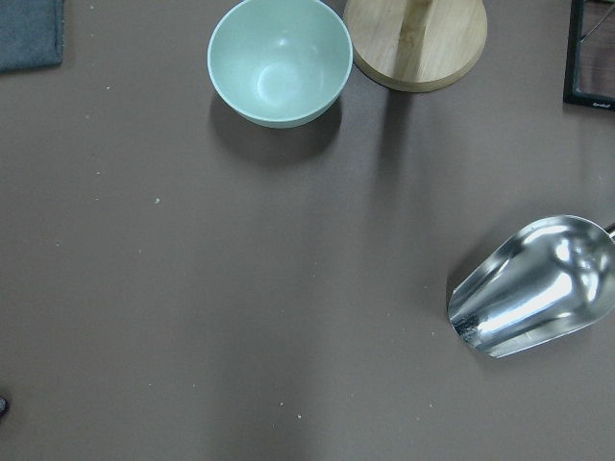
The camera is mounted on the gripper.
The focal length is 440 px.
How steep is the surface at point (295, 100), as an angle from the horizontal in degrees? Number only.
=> 6
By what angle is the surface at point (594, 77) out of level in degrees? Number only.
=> 1
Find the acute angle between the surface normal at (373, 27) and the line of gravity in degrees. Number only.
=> 1
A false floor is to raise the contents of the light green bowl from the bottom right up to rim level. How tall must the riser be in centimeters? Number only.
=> 4.7
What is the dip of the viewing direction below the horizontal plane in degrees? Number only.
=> 78
